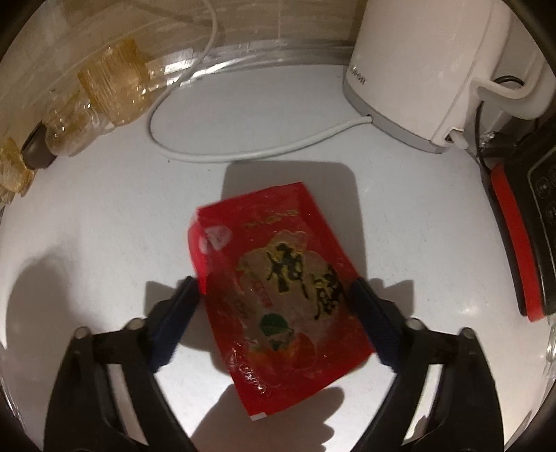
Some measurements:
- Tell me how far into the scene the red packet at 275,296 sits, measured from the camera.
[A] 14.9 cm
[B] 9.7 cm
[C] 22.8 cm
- [B] 9.7 cm
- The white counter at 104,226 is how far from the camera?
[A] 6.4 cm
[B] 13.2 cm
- [B] 13.2 cm
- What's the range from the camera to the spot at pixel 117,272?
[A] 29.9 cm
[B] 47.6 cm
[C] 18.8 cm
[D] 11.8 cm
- [D] 11.8 cm
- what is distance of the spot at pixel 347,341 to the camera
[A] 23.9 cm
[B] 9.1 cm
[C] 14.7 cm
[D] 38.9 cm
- [B] 9.1 cm
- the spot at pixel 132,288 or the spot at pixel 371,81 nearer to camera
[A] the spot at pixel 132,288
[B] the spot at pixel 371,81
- [A] the spot at pixel 132,288
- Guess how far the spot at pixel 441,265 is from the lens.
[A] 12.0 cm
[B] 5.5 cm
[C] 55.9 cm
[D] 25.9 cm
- [A] 12.0 cm
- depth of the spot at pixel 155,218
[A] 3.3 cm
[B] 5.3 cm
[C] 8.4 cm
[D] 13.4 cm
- [D] 13.4 cm
